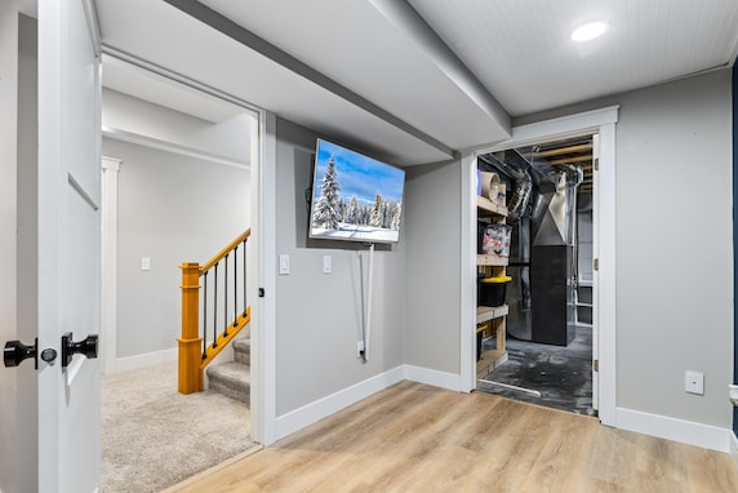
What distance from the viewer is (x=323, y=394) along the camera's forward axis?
2.64 meters

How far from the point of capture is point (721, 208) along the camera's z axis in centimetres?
229

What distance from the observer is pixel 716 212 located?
230 cm

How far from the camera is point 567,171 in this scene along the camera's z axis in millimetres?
5295

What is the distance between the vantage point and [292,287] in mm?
2436

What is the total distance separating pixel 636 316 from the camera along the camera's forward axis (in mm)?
2514

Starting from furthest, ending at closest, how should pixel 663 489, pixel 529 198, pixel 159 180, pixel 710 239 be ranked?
pixel 529 198 → pixel 159 180 → pixel 710 239 → pixel 663 489

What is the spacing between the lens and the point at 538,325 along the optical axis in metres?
5.48

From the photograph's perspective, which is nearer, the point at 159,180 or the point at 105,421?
the point at 105,421

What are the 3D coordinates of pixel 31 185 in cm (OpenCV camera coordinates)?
(-120, -22, 132)

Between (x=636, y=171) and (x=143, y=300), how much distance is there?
4.26 m

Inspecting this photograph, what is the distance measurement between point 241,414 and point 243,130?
263cm

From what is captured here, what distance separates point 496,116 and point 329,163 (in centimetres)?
118

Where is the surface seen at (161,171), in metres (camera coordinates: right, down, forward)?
(-2.13, -0.77, 3.89)

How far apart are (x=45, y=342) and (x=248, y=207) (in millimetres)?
4039

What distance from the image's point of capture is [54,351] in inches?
31.4

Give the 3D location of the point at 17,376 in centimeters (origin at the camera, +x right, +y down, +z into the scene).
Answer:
(-128, 47, 134)

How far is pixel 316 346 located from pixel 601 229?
2.07 m

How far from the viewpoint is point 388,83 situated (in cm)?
206

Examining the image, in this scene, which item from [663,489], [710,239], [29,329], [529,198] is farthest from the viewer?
[529,198]

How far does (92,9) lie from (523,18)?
68.9 inches

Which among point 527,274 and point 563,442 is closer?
point 563,442
